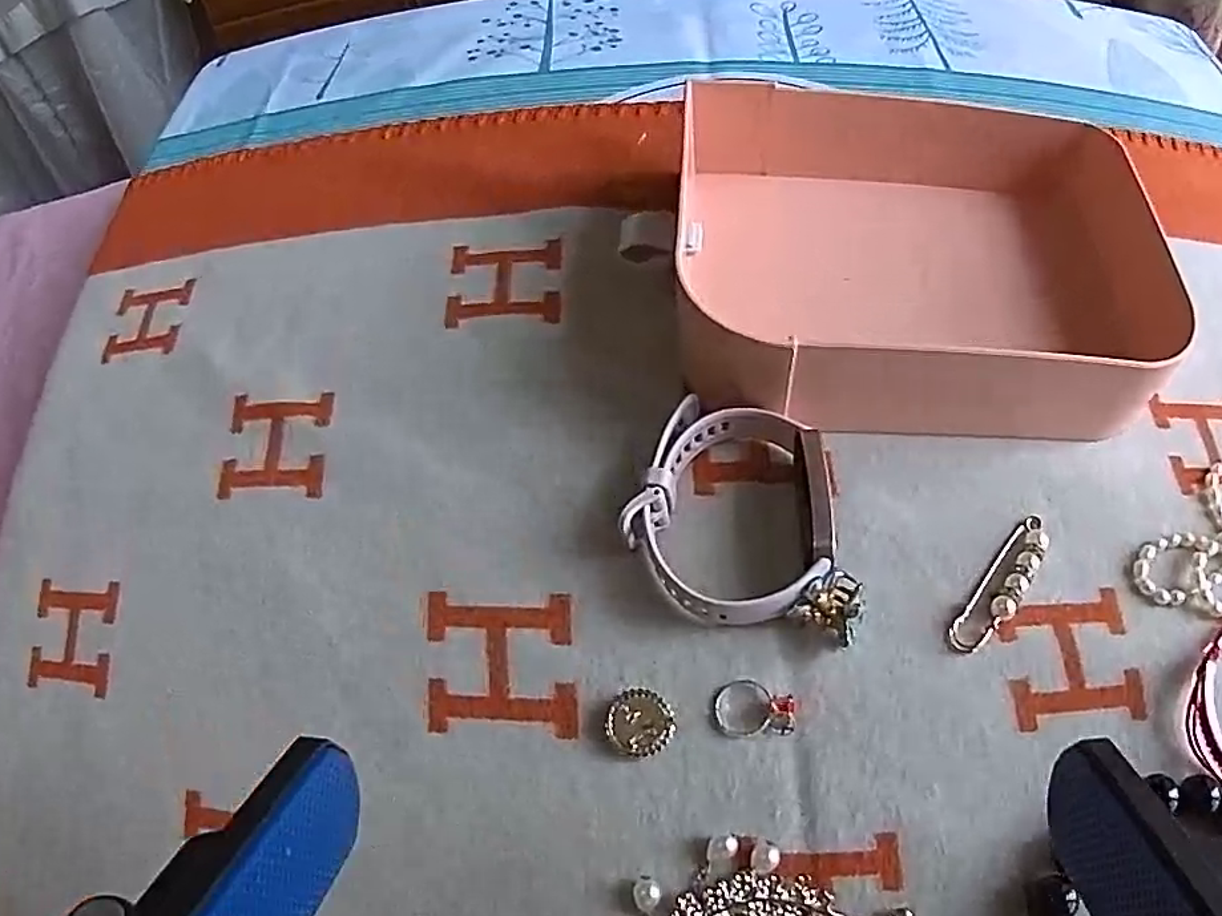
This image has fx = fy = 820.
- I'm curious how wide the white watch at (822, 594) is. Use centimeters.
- Approx. 6.0 centimeters.
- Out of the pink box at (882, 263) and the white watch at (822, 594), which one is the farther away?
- The pink box.
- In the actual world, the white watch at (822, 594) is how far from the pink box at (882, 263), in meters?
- Approx. 0.144 meters.
